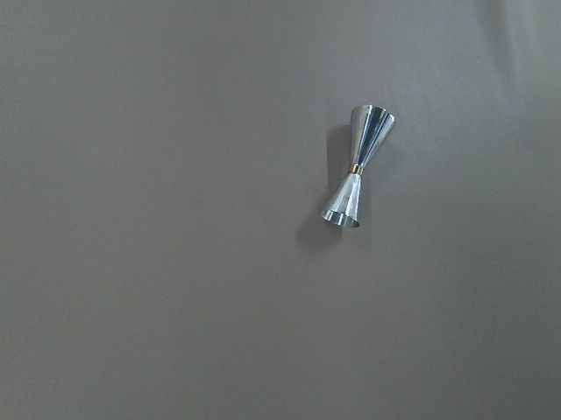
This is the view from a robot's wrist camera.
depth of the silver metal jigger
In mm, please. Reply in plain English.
The distance from the camera to the silver metal jigger is 410 millimetres.
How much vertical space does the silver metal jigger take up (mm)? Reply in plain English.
The silver metal jigger stands 39 millimetres high.
